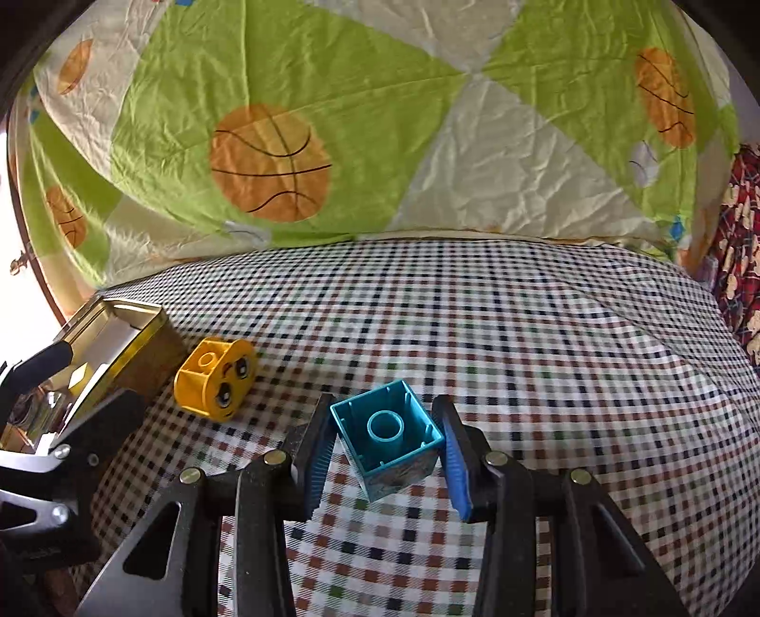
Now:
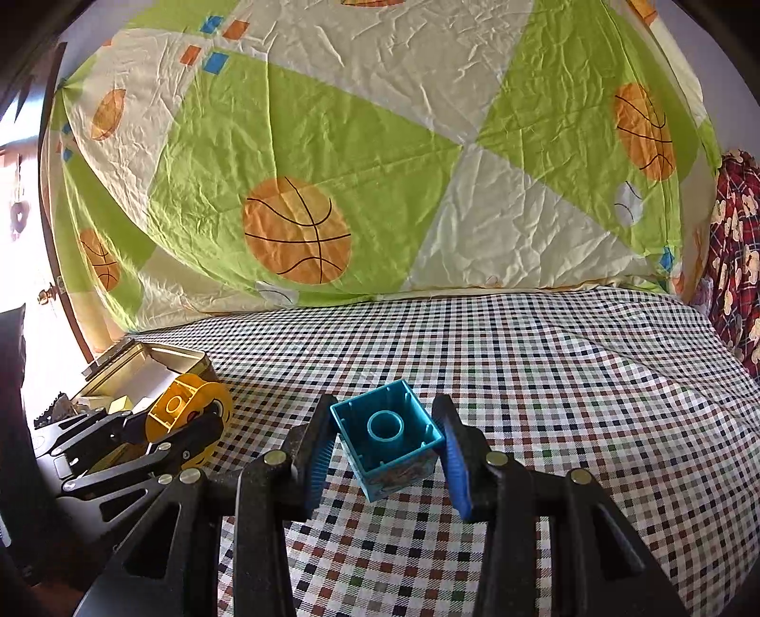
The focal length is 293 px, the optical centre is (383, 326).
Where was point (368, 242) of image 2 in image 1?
[351, 174]
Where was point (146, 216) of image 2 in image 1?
[109, 162]
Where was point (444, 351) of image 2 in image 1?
[437, 301]
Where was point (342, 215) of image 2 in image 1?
[322, 144]
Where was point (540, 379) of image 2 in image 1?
[548, 342]
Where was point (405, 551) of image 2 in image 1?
[393, 557]
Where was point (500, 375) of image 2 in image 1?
[502, 333]
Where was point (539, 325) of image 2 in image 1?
[544, 279]
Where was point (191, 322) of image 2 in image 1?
[159, 271]
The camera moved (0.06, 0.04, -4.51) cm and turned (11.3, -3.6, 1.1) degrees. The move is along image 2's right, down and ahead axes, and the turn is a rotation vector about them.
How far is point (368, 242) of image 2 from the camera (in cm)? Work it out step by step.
Match in image 1: (351, 174)
Lens distortion: too large to triangulate
Depth ≈ 36.7 cm
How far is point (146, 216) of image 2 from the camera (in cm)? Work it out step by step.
Match in image 1: (109, 162)
Lens distortion: too large to triangulate
Depth ≈ 36.6 cm
